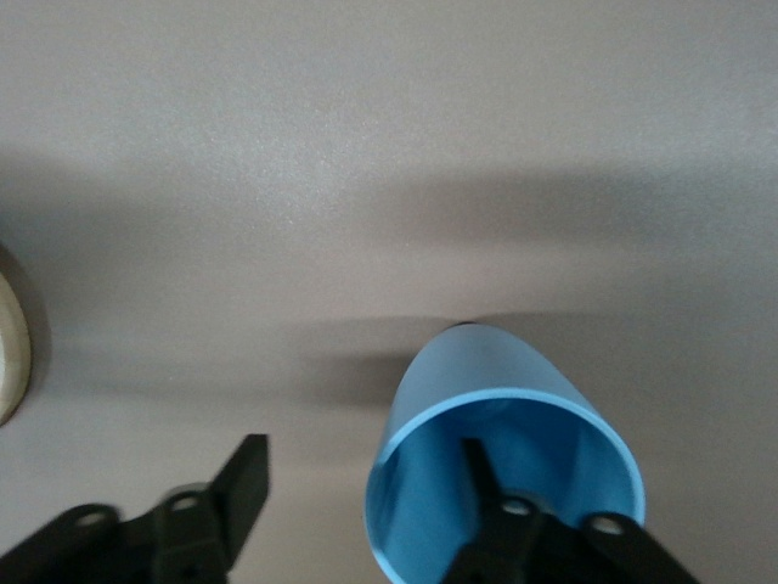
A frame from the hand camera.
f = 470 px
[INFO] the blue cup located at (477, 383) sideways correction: Right: 1.3 in
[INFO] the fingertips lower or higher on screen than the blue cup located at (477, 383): Lower
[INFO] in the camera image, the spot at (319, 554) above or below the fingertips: Below
